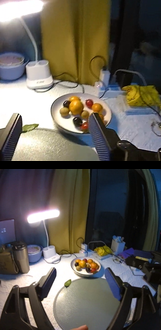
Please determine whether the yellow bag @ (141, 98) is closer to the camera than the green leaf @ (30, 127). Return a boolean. False
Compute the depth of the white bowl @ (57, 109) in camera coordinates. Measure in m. 0.422 m
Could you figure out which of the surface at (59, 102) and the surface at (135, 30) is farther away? The surface at (135, 30)
